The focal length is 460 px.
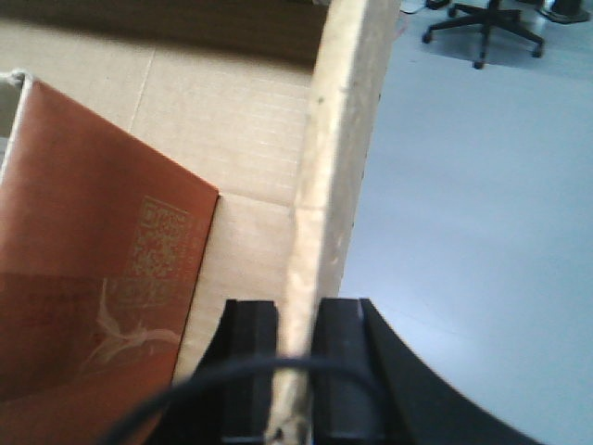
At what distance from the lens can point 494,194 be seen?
1120 mm

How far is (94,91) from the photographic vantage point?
312mm

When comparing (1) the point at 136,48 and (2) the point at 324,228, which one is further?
(1) the point at 136,48

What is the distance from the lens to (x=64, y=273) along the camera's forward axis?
17.9cm

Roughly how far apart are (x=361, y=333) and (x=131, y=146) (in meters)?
0.151

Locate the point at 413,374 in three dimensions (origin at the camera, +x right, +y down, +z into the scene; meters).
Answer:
(0.021, 0.030, 0.083)

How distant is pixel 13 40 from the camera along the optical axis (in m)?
0.331

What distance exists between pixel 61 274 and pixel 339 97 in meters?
0.129

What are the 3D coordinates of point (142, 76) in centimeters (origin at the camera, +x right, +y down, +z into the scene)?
(-10.4, -8.8, 31.0)

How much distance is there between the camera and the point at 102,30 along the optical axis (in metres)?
0.324

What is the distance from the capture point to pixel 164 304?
25.6 cm

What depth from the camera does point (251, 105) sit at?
0.293 meters

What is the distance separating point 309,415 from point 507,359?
3.735ft

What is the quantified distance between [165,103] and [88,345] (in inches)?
6.33

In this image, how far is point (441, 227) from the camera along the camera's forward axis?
3.573ft

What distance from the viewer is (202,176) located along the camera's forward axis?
0.292 metres

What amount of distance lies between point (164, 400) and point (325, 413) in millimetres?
28

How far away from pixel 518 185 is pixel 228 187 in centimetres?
103.9

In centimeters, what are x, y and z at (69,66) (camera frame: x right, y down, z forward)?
(-15.7, -9.8, 32.0)

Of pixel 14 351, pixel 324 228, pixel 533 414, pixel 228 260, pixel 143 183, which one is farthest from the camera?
pixel 533 414

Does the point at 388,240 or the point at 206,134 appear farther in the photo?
the point at 388,240

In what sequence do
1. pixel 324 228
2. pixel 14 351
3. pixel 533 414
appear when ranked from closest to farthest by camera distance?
pixel 324 228, pixel 14 351, pixel 533 414
